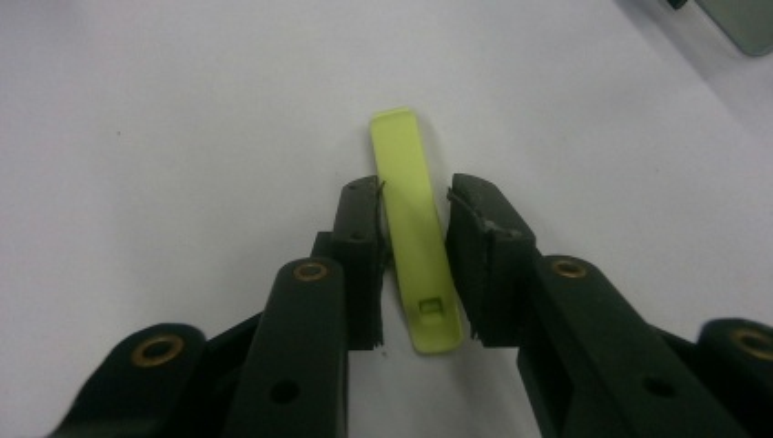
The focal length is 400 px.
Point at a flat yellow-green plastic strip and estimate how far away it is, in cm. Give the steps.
Location: (401, 145)
Endpoints: (388, 112), (441, 352)
Size in pixels = sqrt((441 - 388)^2 + (352 - 112)^2) = 246 px
True size: about 6.6 cm
Depth = focal length * true size / size in pixels = 400 * 6.6 / 246 = 10.7 cm
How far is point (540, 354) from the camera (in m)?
0.068
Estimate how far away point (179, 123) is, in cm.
12.6
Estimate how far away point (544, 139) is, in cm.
11.4
